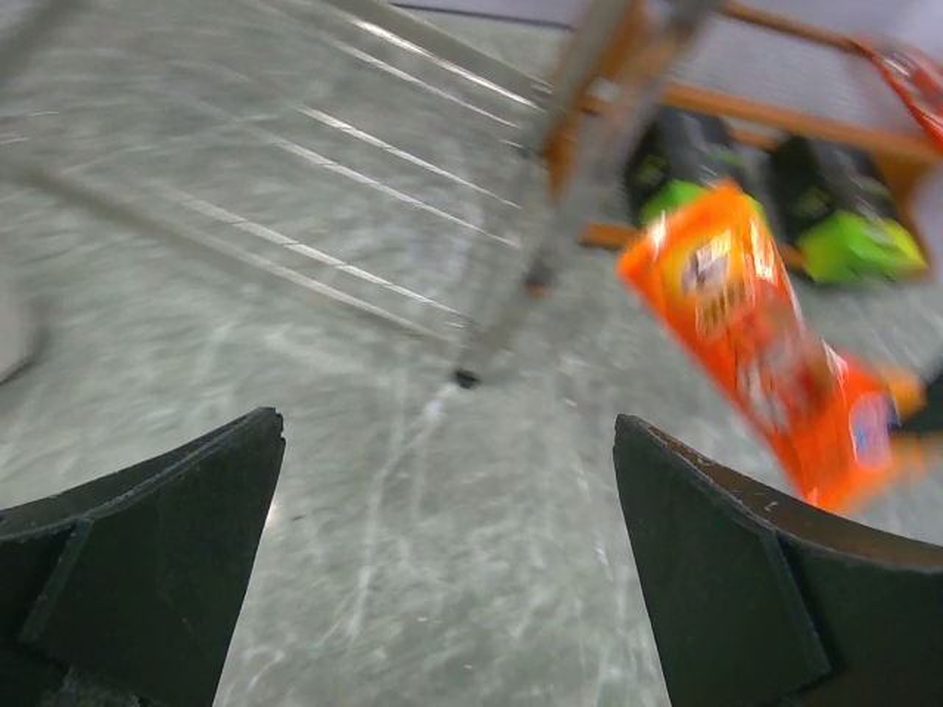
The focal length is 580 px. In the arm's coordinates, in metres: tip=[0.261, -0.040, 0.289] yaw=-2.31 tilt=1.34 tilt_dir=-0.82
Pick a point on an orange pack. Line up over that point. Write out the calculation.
Orange pack: at (705, 265)
Spot straight below the gripper: (334, 550)
Offset right in the picture: about 0.151 m
Offset up in the picture: about 0.121 m
Picture right, in the arm's axes = (cos(yaw), sin(yaw)) = (cos(-2.31), sin(-2.31)) = (-0.674, -0.739)
Picture up, in the arm's axes = (-sin(yaw), cos(yaw)) = (0.739, -0.674)
Move = offset right * picture right + offset up * picture up = 0.151 * (-0.674, -0.739) + 0.121 * (0.739, -0.674) = (-0.012, -0.193) m
Goal = tip + move = (0.261, -0.040) + (-0.012, -0.193) = (0.249, -0.233) m
Distance to move = sqrt((-0.012)^2 + (-0.193)^2) = 0.193 m
Already lined up (within 0.02 m)? 0.193 >= 0.02, so no
